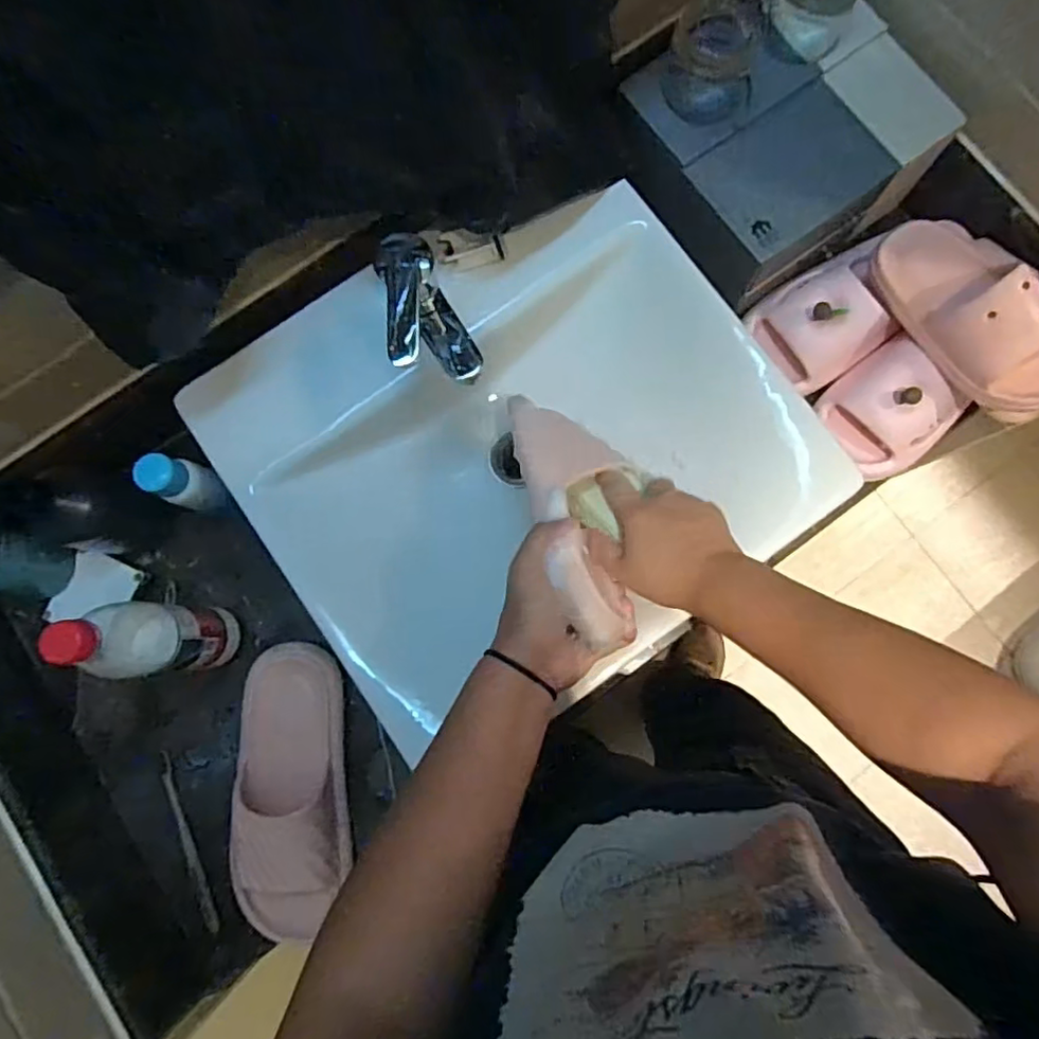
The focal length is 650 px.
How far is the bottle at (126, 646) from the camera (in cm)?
55.5
